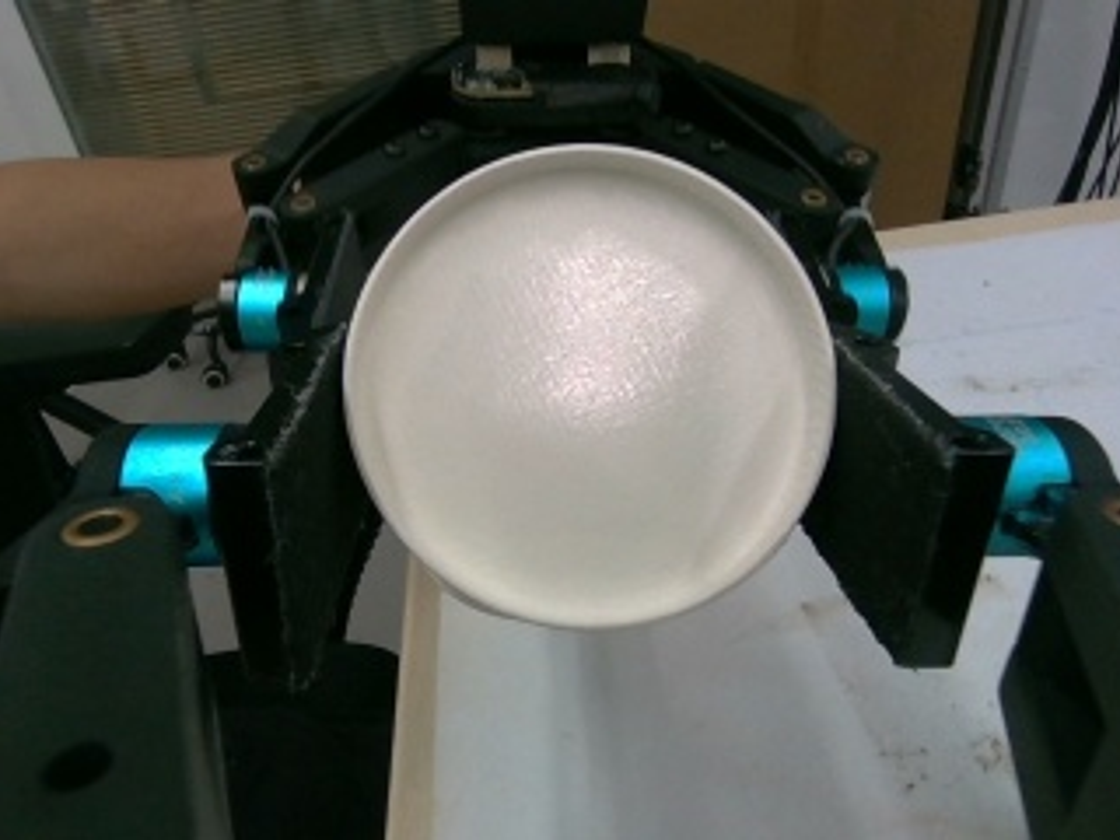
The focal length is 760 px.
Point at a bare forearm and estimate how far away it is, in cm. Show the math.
Location: (26, 239)
Opposite edges: (15, 317), (16, 166)
Span in pixels = sqrt((16 - 15)^2 + (317 - 166)^2) = 151 px
True span: about 7.3 cm
Depth = focal length * true span / span in pixels = 760 * 7.3 / 151 = 36.7 cm
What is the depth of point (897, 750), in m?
0.233
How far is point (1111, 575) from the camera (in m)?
0.060
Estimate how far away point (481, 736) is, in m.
0.259
